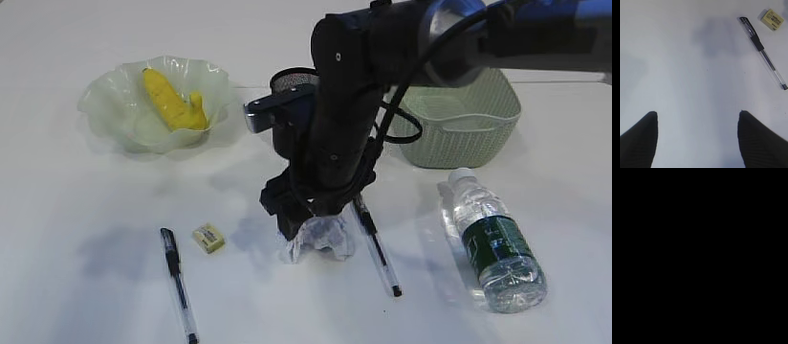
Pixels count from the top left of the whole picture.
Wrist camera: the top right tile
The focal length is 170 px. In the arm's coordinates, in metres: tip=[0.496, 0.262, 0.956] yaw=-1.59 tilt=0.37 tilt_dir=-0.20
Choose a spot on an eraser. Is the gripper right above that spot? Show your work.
Eraser: pixel (772, 19)
Where the gripper would land: (689, 95)
Error right in the picture ≈ 0.141 m
Error up in the picture ≈ 0.135 m
Picture right, in the arm's axes = (cos(yaw), sin(yaw)) = (cos(-1.59), sin(-1.59)) = (-0.019, -1.000)
Picture up, in the arm's axes = (-sin(yaw), cos(yaw)) = (1.000, -0.019)
Move = error right × picture right + error up × picture up = 0.141 × (-0.019, -1.000) + 0.135 × (1.000, -0.019) = (0.132, -0.144) m
Goal = tip + move = (0.496, 0.262) + (0.132, -0.144) = (0.628, 0.118) m
Length of the move = √(0.132² + (-0.144)²) = 0.195 m
Lined up (within 0.02 m)? 0.195 ≥ 0.02, so no
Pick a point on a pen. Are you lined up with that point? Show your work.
Pen: pixel (763, 52)
Where the gripper would land: (689, 95)
Error right in the picture ≈ 0.132 m
Error up in the picture ≈ 0.079 m
Picture right, in the arm's axes = (cos(yaw), sin(yaw)) = (cos(-1.59), sin(-1.59)) = (-0.019, -1.000)
Picture up, in the arm's axes = (-sin(yaw), cos(yaw)) = (1.000, -0.019)
Move = error right × picture right + error up × picture up = 0.132 × (-0.019, -1.000) + 0.079 × (1.000, -0.019) = (0.076, -0.134) m
Goal = tip + move = (0.496, 0.262) + (0.076, -0.134) = (0.572, 0.128) m
Length of the move = √(0.076² + (-0.134)²) = 0.154 m
Lined up (within 0.02 m)? 0.154 ≥ 0.02, so no
